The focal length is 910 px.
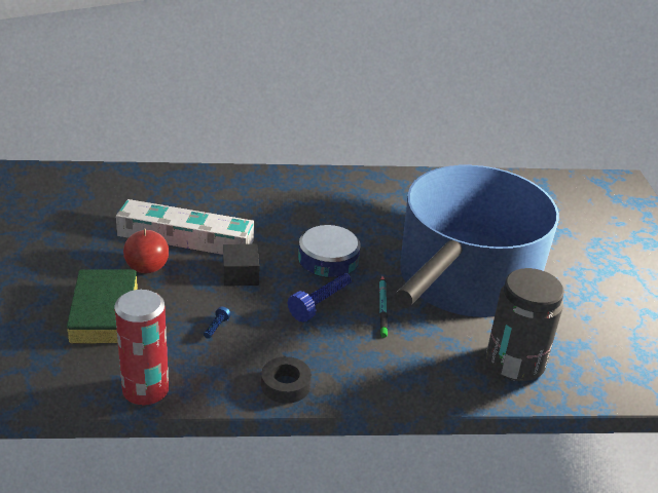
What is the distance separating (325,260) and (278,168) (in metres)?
0.29

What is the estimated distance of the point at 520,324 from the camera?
1.06m

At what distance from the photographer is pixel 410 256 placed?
4.006 feet

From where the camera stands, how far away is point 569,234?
54.20 inches

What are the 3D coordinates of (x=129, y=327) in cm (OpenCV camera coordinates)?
(-21.2, 8.6, 96.4)

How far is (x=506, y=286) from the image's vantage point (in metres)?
1.06

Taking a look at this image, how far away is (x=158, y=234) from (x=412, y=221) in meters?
0.34

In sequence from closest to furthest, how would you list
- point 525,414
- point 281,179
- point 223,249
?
point 525,414 < point 223,249 < point 281,179

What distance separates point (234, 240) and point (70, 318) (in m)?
0.26

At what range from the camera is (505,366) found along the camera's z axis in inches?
43.26

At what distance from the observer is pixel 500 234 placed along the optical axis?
1341mm

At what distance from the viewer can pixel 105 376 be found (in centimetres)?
107.0

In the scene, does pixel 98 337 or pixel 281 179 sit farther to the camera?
pixel 281 179

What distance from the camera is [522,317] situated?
41.34 inches

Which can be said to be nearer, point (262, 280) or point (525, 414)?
point (525, 414)

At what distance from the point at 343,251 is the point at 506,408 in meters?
0.31

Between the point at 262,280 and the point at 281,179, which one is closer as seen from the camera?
the point at 262,280

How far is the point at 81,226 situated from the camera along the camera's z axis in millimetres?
1310

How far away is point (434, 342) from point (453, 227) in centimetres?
25.0

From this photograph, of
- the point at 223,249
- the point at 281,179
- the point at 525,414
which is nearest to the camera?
the point at 525,414

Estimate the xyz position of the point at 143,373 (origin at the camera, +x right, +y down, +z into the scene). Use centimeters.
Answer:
(-20.5, 14.0, 100.2)

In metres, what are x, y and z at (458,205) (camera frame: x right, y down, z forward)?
(0.188, -0.059, 1.331)

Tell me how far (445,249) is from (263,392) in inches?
11.06
